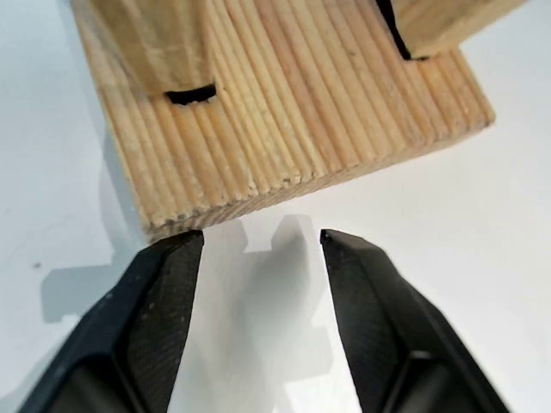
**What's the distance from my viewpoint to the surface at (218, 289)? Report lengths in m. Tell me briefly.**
The z-distance from the camera to the surface at (218, 289) is 0.107 meters.

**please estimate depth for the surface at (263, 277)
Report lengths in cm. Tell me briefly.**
The camera sees the surface at (263, 277) at a depth of 11.2 centimeters.

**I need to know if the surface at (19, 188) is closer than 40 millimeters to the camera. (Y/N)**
N

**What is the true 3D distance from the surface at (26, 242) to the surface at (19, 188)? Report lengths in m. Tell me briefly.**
The straight-line distance between the surface at (26, 242) and the surface at (19, 188) is 0.021 meters.

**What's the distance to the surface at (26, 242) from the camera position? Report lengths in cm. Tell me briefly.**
The surface at (26, 242) is at a depth of 9.7 centimeters.

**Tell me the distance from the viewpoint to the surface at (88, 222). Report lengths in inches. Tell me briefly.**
The surface at (88, 222) is at a depth of 4.0 inches.

